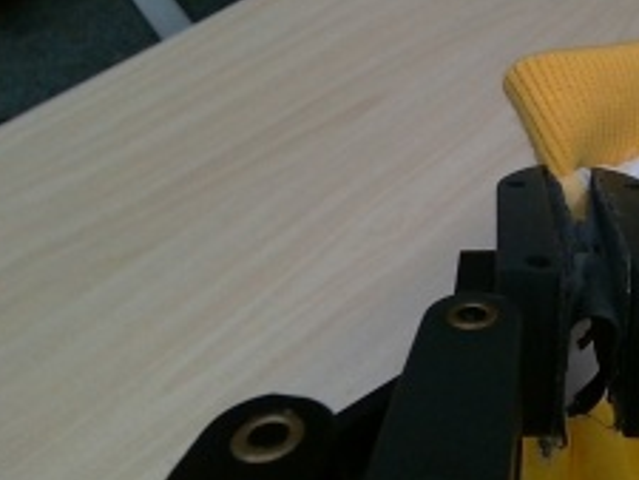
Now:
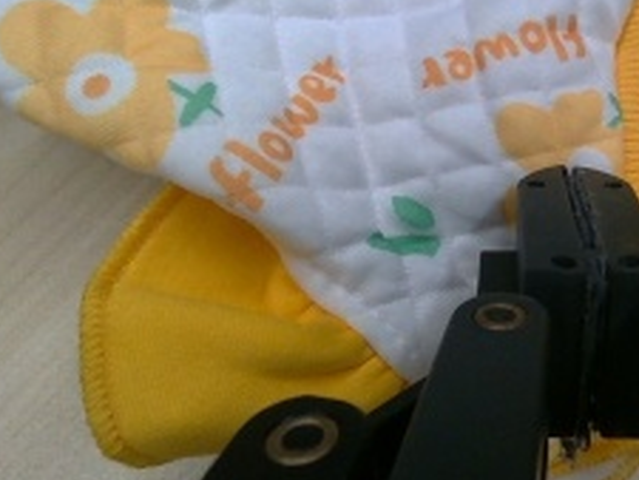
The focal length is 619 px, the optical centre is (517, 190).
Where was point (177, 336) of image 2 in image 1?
out of view
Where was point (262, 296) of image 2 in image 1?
out of view
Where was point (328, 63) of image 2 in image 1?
out of view
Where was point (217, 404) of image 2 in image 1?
out of view
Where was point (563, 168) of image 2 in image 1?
moved
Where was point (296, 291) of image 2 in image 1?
out of view
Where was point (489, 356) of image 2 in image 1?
on the gripper
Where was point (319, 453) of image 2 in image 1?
on the gripper
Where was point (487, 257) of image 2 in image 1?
on the gripper
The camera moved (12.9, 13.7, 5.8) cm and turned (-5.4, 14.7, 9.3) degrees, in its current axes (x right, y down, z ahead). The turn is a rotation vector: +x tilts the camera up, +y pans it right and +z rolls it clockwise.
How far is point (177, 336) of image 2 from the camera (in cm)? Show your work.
Match in image 1: out of view, so can't triangulate
Estimated depth ~ 9.1 cm
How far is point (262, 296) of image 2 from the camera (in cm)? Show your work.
Match in image 1: out of view, so can't triangulate
Estimated depth ~ 10.2 cm
